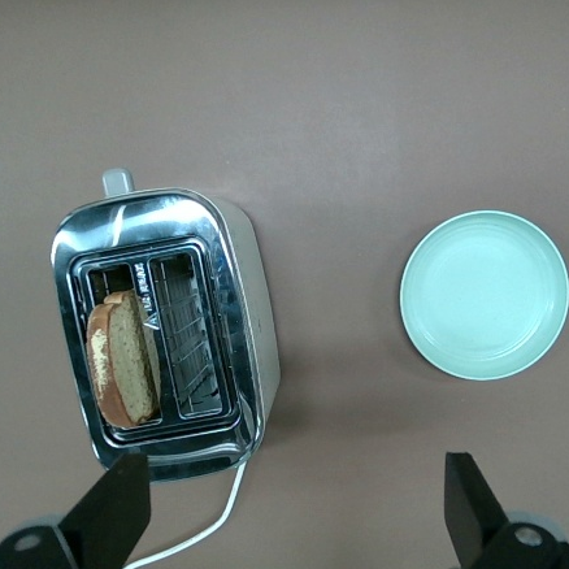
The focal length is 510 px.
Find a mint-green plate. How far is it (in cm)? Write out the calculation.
Location: (486, 277)
Edges: (400, 295), (568, 295)
Apparent size = 568 - 400 = 168 px
True size ~ 19.7 cm
Distance = focal length * true size / apparent size = 510 * 19.7 / 168 = 59.8 cm
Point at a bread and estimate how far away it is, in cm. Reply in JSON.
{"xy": [122, 355], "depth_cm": 39.3}
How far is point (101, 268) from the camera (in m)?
0.417
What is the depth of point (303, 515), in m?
0.626
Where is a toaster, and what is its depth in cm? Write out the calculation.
Location: (177, 247)
Edges: (144, 191), (194, 475)
Apparent size = sqrt((194 - 144)**2 + (475 - 191)**2) = 288 px
True size ~ 24.3 cm
Distance = focal length * true size / apparent size = 510 * 24.3 / 288 = 43.0 cm
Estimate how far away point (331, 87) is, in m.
0.583
